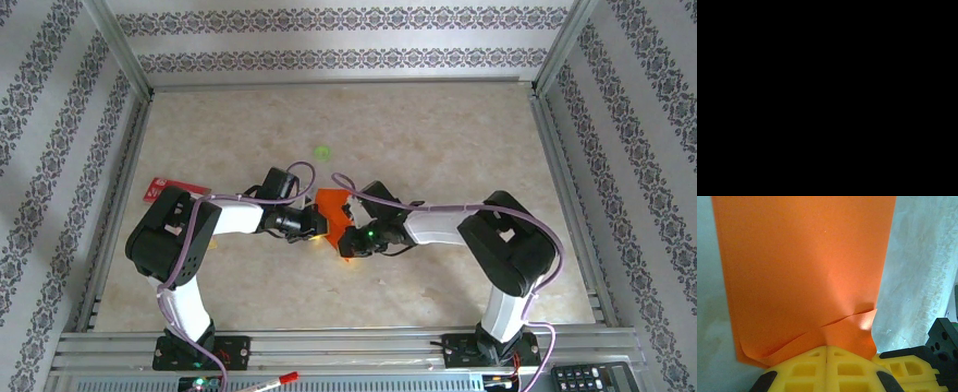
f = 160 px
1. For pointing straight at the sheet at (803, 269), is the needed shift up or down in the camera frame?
Up.
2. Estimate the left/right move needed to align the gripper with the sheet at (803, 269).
Close to 0.010 m left.
